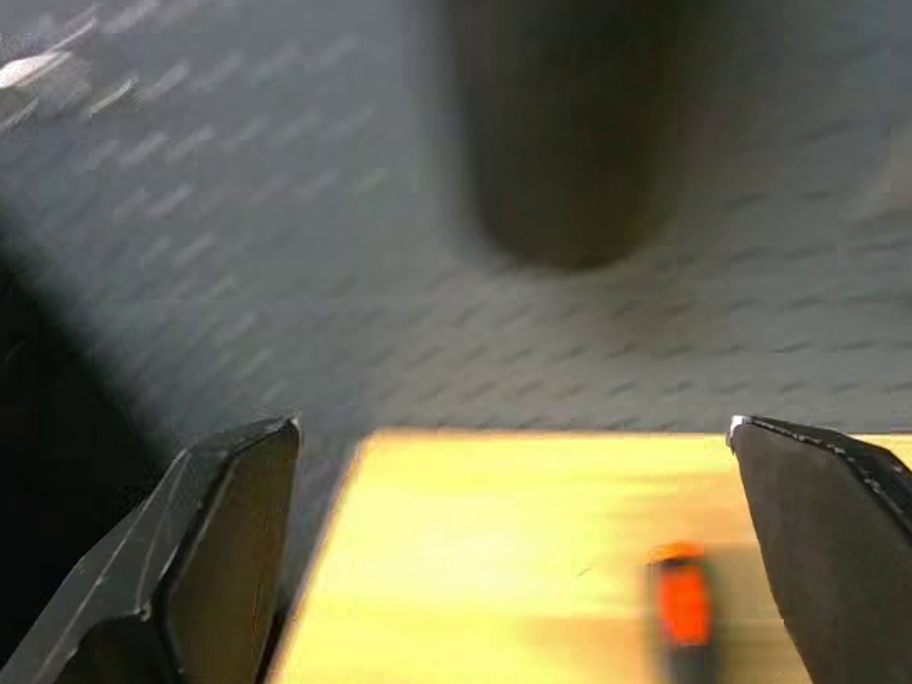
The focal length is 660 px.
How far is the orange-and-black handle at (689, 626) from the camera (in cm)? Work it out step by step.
True size ≈ 2.0 cm
Edges: (660, 629), (713, 624)
Apparent size = sqrt((713 - 660)^2 + (629 - 624)^2) = 53 px
Distance = focal length * true size / apparent size = 660 * 2.0 / 53 = 24.9 cm
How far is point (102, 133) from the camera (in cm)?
27.8
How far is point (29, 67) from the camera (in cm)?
26.2
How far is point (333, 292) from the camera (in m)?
0.320
